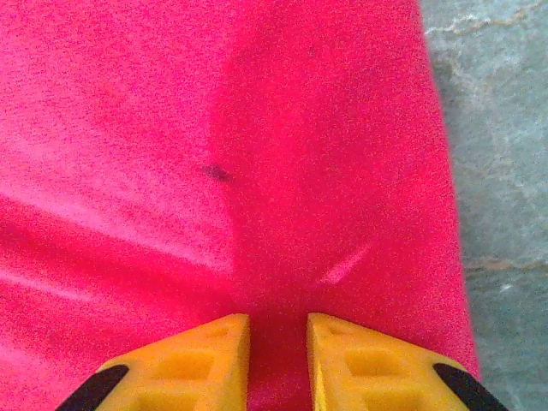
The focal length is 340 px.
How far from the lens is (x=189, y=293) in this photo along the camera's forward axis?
3.56 inches

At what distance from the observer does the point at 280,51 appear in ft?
0.246

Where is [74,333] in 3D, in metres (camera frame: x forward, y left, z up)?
(0.098, 0.060, -0.039)

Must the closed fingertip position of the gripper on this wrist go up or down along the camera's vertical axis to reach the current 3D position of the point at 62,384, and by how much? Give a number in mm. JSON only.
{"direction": "down", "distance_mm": 21}

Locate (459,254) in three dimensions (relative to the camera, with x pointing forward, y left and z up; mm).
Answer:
(78, -43, -12)

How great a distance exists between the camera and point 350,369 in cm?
7.0

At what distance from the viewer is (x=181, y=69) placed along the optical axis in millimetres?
79

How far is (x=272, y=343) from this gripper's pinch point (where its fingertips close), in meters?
0.005

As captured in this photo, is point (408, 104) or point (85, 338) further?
point (85, 338)

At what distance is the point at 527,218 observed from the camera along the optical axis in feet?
0.243

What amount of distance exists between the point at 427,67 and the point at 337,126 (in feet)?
0.075

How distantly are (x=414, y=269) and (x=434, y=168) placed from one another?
0.024 meters

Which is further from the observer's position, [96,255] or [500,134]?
[96,255]

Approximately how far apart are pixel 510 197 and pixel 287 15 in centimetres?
6.4

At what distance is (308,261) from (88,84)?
0.071 metres

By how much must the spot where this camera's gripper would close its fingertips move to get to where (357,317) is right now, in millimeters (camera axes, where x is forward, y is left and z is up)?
(-10, -20, 7)

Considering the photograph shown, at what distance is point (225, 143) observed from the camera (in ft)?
0.267

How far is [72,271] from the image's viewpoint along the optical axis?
0.095 meters

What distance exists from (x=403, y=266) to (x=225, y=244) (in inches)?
1.74

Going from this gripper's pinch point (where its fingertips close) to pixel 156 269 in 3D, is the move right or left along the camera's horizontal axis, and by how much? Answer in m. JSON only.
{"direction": "left", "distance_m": 0.033}

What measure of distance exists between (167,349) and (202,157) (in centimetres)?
4.4

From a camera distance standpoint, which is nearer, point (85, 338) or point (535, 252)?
point (535, 252)

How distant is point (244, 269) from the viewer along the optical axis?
0.283 ft

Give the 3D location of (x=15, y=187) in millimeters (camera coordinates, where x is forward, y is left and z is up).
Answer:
(92, 73, 4)

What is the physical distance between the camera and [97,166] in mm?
89
